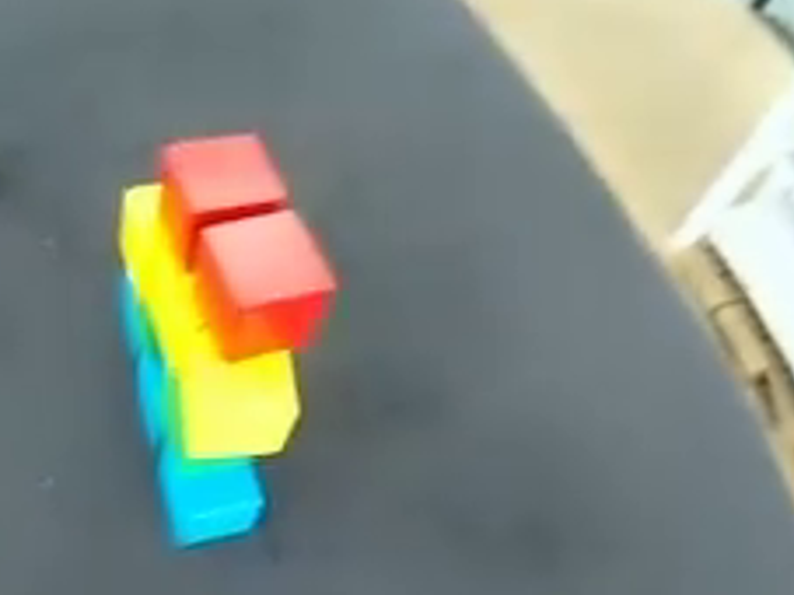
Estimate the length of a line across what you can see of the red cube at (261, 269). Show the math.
Actual size ~ 3.9 cm
Edge pixels: (251, 219), (279, 349)
Apparent size = sqrt((279 - 251)**2 + (349 - 219)**2) = 133 px
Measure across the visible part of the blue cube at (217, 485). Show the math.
Actual size ~ 3.5 cm
Edge pixels: (162, 498), (257, 476)
Apparent size = sqrt((257 - 162)**2 + (498 - 476)**2) = 98 px
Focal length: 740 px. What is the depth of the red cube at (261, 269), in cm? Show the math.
Distance from the camera = focal length * actual size / apparent size = 740 * 3.9 / 133 = 21.7 cm
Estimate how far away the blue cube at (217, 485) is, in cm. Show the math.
Distance from the camera = focal length * actual size / apparent size = 740 * 3.5 / 98 = 26.4 cm
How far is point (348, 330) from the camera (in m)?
0.351
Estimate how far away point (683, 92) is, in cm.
198.6
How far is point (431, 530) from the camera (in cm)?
30.7
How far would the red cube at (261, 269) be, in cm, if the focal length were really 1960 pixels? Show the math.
Distance from the camera = focal length * actual size / apparent size = 1960 * 3.9 / 133 = 57.5 cm
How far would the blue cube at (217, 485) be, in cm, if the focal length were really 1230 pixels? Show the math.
Distance from the camera = focal length * actual size / apparent size = 1230 * 3.5 / 98 = 43.9 cm
